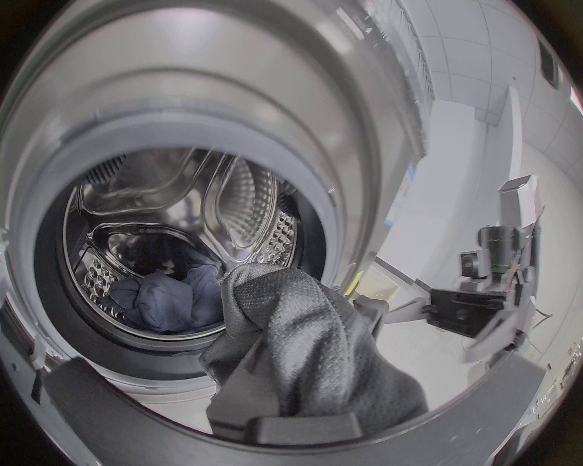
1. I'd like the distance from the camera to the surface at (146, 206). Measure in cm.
25.8
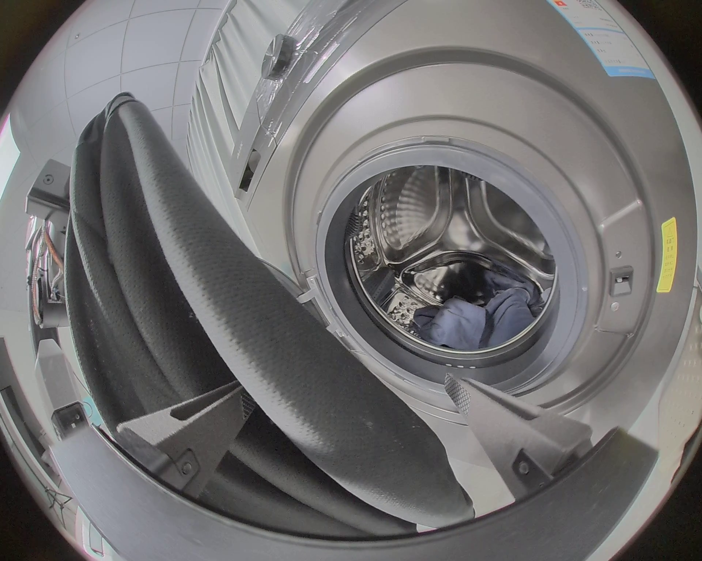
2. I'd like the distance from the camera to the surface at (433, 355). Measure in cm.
30.5
